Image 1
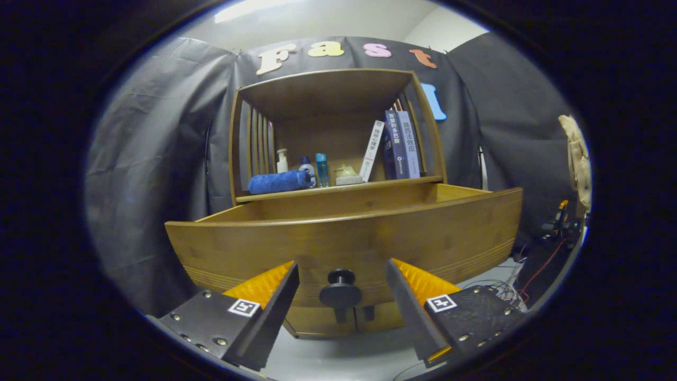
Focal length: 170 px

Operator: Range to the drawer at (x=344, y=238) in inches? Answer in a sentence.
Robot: The range from the camera to the drawer at (x=344, y=238) is 5.8 in.
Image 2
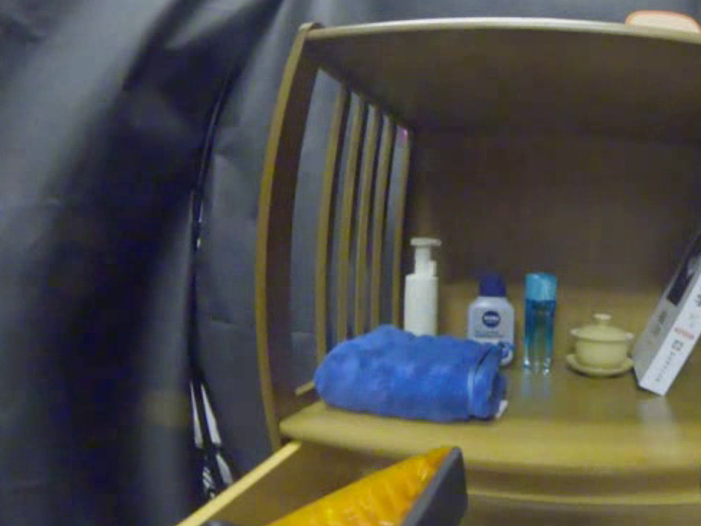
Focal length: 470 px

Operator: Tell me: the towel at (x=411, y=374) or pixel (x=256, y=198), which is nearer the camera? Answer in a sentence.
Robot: Out of the towel at (x=411, y=374) and pixel (x=256, y=198), closest to the camera is the towel at (x=411, y=374).
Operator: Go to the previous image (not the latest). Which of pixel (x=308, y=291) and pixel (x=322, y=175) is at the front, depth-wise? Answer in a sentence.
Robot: Out of pixel (x=308, y=291) and pixel (x=322, y=175), closest to the camera is pixel (x=308, y=291).
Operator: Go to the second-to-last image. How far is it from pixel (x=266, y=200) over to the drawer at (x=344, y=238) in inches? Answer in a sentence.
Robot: The distance from pixel (x=266, y=200) to the drawer at (x=344, y=238) is 14.1 in.
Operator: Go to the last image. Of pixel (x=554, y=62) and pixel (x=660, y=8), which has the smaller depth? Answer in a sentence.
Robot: Of pixel (x=554, y=62) and pixel (x=660, y=8), the camera is closer to pixel (x=554, y=62).
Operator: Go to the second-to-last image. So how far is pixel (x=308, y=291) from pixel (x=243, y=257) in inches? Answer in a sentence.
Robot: Going straight from pixel (x=308, y=291) to pixel (x=243, y=257) covers 3.1 in.
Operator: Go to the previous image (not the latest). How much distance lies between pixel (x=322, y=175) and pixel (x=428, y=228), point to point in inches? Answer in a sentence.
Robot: The Euclidean distance from pixel (x=322, y=175) to pixel (x=428, y=228) measures 21.1 in.
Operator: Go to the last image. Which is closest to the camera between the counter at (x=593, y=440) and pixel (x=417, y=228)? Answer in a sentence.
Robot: Looking at the counter at (x=593, y=440) and pixel (x=417, y=228), the camera sits closer to the counter at (x=593, y=440).
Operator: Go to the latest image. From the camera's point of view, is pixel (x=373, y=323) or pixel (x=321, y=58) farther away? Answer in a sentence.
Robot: Ranking pixel (x=321, y=58) and pixel (x=373, y=323) by depth, the farther comes out as pixel (x=373, y=323).
